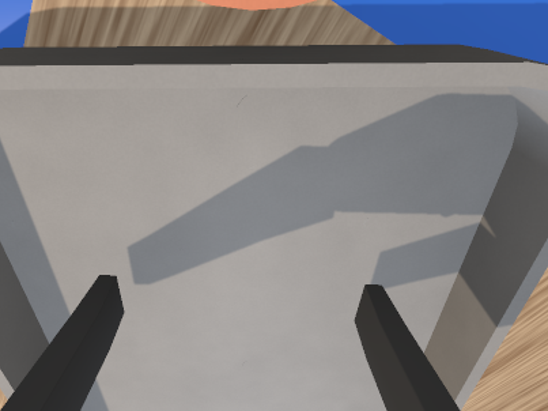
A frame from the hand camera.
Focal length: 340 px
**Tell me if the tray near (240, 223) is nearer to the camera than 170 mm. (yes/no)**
Yes

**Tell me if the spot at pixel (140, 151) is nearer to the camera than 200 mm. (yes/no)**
Yes

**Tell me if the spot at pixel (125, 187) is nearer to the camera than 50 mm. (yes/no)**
No

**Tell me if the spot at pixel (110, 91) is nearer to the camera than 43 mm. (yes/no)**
No

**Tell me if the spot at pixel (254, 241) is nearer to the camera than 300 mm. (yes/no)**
Yes

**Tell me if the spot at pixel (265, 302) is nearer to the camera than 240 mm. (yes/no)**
Yes

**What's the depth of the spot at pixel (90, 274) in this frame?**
134 mm

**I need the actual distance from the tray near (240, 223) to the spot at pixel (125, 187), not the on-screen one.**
42 mm

